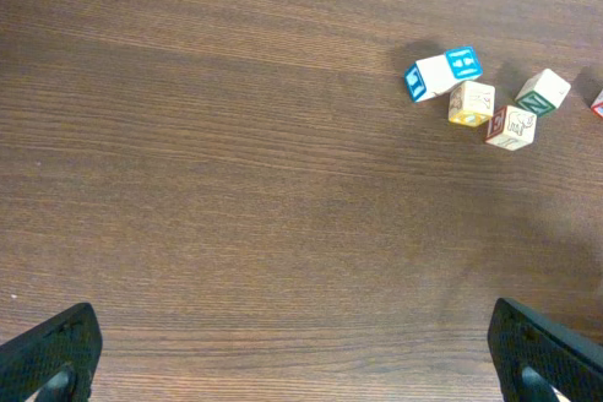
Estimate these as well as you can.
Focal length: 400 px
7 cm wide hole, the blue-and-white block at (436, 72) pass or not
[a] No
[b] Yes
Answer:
[b] Yes
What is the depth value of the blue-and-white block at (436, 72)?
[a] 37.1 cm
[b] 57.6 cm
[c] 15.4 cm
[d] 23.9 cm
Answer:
[a] 37.1 cm
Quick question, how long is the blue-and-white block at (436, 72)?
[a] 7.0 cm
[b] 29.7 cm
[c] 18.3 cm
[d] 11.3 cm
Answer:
[a] 7.0 cm
